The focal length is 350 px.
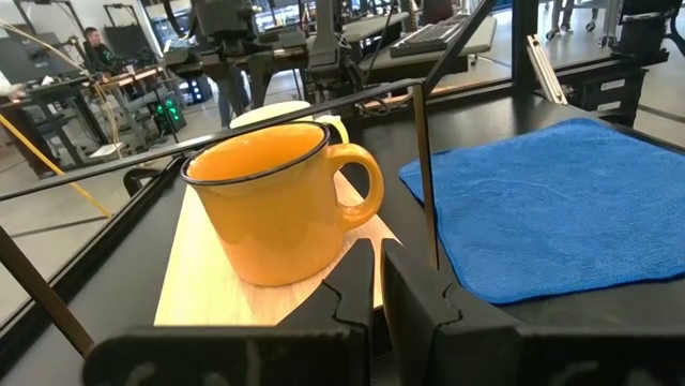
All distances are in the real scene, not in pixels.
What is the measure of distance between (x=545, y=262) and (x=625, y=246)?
0.215 feet

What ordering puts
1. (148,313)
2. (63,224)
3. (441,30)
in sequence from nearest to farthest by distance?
(148,313), (441,30), (63,224)

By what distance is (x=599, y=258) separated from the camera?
0.27 meters

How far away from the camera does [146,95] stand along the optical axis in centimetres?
367.4

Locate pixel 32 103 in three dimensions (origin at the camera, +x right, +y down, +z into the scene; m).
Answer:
(-2.932, -0.872, 3.219)

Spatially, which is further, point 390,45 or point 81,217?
point 81,217

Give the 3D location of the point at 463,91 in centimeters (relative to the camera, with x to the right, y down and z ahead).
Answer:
(24.3, -21.4, 70.7)

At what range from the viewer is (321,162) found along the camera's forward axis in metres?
0.24

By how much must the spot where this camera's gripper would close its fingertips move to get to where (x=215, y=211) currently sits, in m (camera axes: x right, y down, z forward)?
(-0.097, -0.009, 0.122)

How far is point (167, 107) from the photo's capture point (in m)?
3.72

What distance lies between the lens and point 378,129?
2.109ft

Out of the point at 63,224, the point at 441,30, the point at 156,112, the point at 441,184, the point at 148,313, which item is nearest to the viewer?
the point at 148,313

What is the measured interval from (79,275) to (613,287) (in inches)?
21.52

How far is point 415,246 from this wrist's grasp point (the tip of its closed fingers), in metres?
0.24

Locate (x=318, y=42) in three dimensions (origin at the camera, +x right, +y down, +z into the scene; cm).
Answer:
(-4.9, -27.9, 62.6)

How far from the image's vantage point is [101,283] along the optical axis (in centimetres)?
39.6

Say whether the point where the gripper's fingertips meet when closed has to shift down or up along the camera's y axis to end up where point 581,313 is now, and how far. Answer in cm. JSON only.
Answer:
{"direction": "down", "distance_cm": 6.2}

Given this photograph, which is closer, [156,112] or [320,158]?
[320,158]

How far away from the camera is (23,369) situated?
0.30m

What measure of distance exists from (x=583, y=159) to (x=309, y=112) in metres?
0.33

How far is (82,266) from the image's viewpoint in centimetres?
42.5

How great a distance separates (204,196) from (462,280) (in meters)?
0.21

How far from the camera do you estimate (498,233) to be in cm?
32.3

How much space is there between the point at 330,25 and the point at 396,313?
2.067 ft

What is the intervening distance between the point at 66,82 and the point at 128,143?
2.441 feet

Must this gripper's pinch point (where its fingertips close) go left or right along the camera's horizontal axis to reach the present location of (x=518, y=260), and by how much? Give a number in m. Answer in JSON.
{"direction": "right", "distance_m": 0.135}

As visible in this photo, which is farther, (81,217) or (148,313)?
(81,217)
